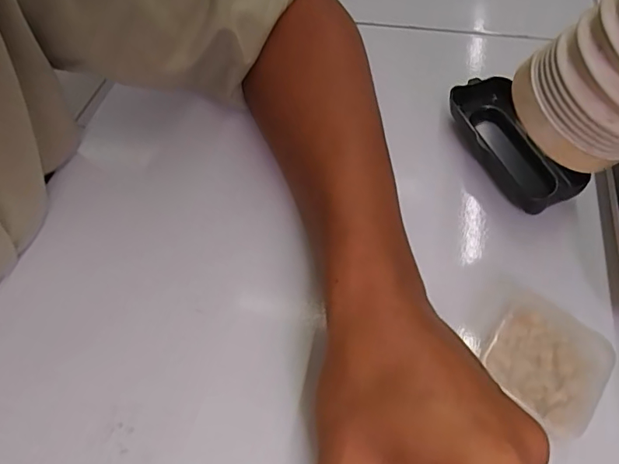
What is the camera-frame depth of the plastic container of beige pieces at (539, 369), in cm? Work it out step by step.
Opposite edges: (492, 332), (599, 402)
Physical size across the line of sight ~ 6.6 cm
Size in pixels = sqrt((599 - 492)**2 + (402 - 332)**2) = 128 px
Focal length ~ 500 px
Depth = focal length * physical size / size in pixels = 500 * 6.6 / 128 = 25.8 cm
